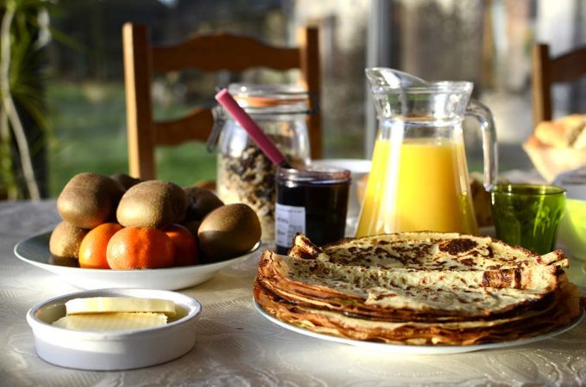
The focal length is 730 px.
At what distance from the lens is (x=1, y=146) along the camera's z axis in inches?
103

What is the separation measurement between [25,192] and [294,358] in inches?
89.0

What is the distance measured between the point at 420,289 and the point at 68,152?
366cm

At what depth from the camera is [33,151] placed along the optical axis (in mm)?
2691

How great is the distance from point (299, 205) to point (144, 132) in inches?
29.0

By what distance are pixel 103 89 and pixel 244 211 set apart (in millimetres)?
3458

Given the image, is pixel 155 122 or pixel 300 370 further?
pixel 155 122

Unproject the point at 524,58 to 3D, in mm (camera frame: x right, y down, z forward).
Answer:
(1203, -701, 3787)

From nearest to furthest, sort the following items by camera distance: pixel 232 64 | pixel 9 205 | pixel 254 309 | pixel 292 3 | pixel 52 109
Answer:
1. pixel 254 309
2. pixel 9 205
3. pixel 232 64
4. pixel 52 109
5. pixel 292 3

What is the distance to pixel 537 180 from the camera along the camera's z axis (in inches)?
61.6

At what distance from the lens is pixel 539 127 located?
143cm

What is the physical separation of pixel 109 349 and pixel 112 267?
0.23 m

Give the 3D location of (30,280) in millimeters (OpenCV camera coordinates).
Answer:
(-319, 106, 884)

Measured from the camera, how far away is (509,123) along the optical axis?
3.86 m

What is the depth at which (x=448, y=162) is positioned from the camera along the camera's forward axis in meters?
0.97

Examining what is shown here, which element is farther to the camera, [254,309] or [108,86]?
[108,86]

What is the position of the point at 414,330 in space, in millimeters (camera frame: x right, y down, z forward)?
(97, 109, 579)

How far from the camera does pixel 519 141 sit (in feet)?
12.7

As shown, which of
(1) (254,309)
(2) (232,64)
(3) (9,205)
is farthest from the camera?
(2) (232,64)

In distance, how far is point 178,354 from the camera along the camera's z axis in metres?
0.61

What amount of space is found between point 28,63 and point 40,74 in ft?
0.18

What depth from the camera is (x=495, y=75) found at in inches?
149

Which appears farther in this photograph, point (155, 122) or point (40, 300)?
point (155, 122)
